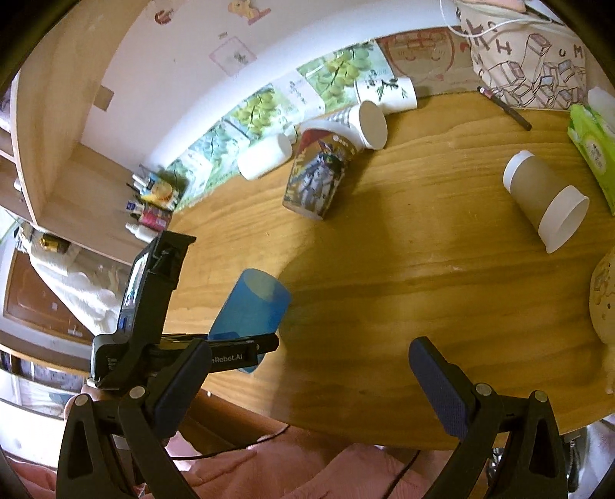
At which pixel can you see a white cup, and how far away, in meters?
(369, 123), 0.256 meters

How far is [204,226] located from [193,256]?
0.07m

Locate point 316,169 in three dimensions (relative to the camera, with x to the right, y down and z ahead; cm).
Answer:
(0.6, -11.8, 25.7)

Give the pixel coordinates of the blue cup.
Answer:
[250, 307]

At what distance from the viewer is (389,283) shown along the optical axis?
23.5 cm

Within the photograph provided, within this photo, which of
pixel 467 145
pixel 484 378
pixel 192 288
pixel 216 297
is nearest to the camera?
pixel 484 378

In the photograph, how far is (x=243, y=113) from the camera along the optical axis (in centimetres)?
42.5

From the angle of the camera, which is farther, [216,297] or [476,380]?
[216,297]

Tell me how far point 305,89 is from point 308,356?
0.47 metres

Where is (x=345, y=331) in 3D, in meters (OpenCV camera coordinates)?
(0.036, 0.064, 0.245)

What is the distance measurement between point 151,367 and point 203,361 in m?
0.06

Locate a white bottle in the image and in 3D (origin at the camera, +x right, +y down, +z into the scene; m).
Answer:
(265, 157), at (-0.078, -0.195, 0.370)

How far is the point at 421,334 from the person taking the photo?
0.660 feet

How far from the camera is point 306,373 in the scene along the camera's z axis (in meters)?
0.25

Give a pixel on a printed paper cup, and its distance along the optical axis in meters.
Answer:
(315, 180), 0.260 meters

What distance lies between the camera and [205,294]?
1.336ft

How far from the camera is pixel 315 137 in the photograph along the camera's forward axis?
0.25 meters

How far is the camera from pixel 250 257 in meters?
0.36

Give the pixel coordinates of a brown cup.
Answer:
(546, 200)

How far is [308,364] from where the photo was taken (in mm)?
256

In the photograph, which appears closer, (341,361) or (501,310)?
(501,310)

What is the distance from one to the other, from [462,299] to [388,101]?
279 mm
